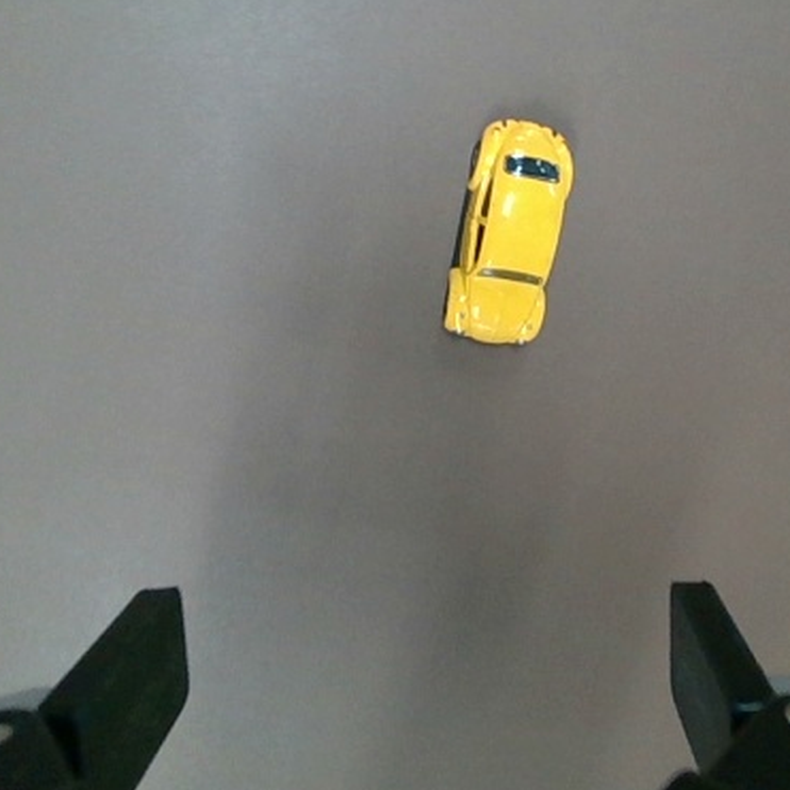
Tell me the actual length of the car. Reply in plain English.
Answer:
The actual length of the car is close to 106 mm.
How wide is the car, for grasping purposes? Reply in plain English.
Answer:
In reality, the car is 46 mm wide.
